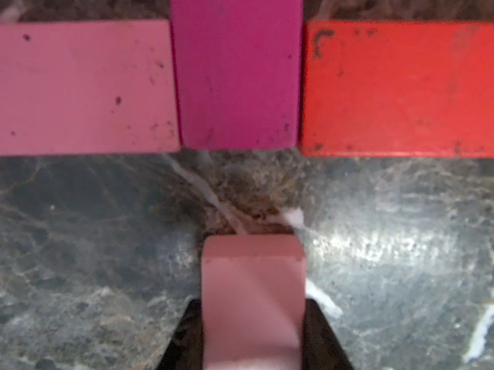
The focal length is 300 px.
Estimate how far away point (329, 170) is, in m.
0.090
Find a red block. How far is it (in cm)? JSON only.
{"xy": [415, 88], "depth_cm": 6.9}
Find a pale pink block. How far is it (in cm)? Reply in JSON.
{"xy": [60, 86], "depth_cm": 6.9}
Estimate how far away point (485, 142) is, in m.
0.073
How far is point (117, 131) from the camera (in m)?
0.072
